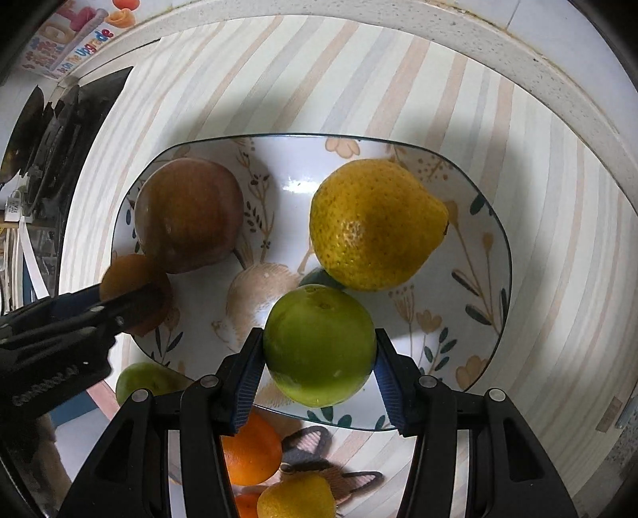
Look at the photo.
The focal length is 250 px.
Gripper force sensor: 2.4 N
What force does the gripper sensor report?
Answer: 2.4 N
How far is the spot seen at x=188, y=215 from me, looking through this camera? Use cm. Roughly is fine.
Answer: 9 cm
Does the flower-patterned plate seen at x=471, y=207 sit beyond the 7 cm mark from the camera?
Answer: yes
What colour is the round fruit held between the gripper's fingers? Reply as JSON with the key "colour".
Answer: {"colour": "green"}
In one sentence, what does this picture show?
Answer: A black robotic gripper is at a green fruit over a plant-patterned plate that also holds other fruit, on a striped surface.
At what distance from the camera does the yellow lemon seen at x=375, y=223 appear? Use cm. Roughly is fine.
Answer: 8 cm
